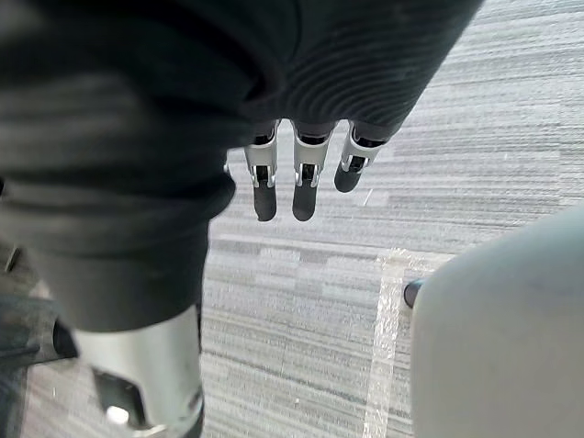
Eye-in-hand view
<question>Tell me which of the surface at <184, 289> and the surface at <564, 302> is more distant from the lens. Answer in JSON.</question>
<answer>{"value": "surface at <564, 302>"}</answer>
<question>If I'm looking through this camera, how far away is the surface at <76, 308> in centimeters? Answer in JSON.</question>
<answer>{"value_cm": 5.4}</answer>
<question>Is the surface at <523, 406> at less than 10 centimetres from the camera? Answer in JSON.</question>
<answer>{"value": false}</answer>
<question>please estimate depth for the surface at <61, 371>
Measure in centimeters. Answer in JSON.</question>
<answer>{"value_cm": 82.9}</answer>
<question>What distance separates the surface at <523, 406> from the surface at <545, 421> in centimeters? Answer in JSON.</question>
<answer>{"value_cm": 1.3}</answer>
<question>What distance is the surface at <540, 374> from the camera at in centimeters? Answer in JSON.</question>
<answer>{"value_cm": 15.9}</answer>
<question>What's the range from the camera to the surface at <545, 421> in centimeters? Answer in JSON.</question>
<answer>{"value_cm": 15.8}</answer>
